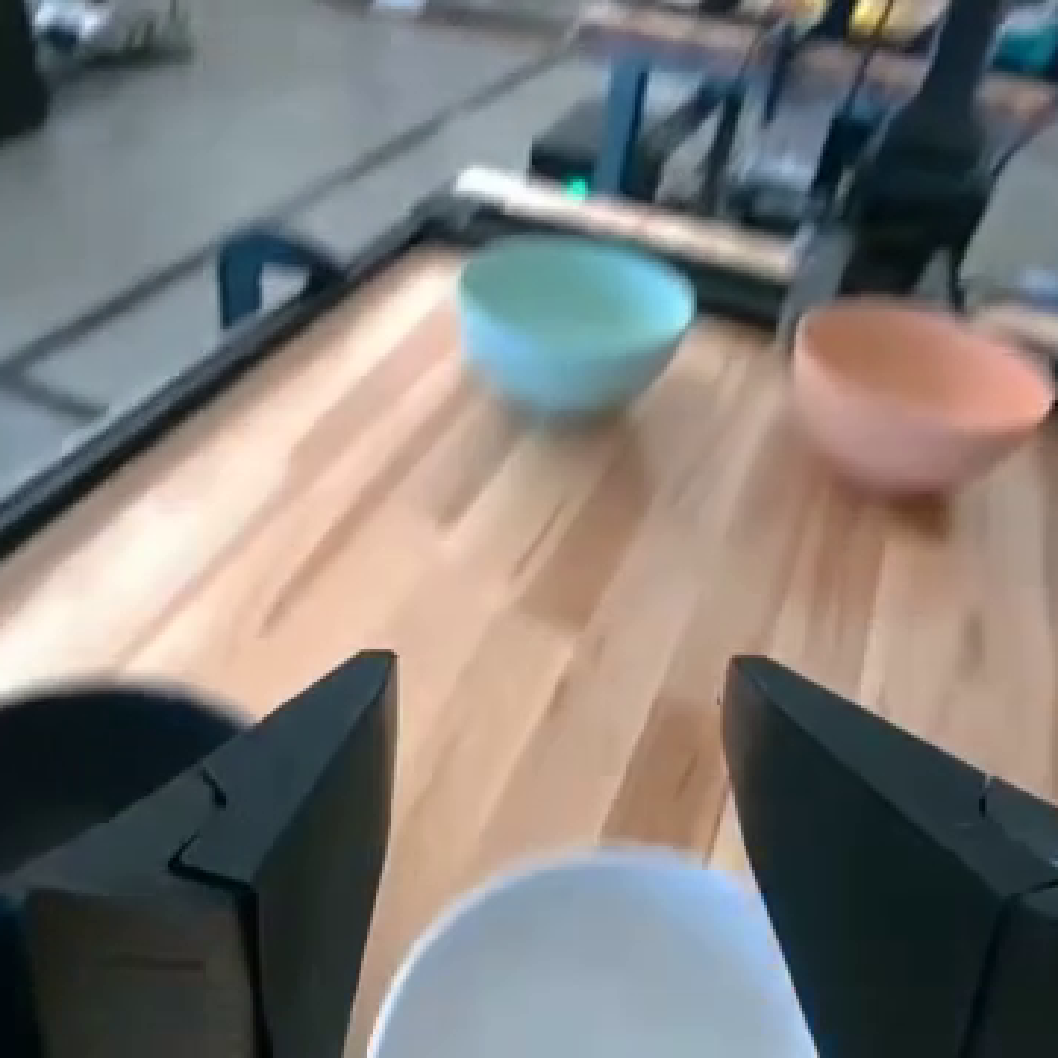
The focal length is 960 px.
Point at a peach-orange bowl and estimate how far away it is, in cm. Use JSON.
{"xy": [950, 392], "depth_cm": 61.4}
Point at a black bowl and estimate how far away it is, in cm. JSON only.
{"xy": [45, 765], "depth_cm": 32.5}
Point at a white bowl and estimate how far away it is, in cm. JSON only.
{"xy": [606, 956], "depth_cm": 29.9}
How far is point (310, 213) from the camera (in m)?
2.992
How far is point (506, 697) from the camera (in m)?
0.440
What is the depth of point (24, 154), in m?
3.180
